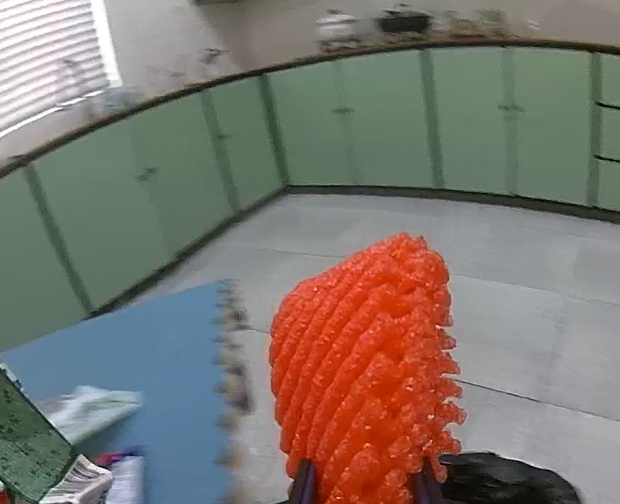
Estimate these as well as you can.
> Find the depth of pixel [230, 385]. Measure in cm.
35.2 centimeters
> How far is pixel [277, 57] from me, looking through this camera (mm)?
2802 millimeters
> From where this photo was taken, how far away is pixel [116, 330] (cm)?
50.3 centimeters
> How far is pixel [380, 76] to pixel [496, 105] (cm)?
55.4 centimeters
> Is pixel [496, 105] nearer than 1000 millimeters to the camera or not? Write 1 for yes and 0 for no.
0
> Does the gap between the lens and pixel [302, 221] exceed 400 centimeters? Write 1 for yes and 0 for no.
0
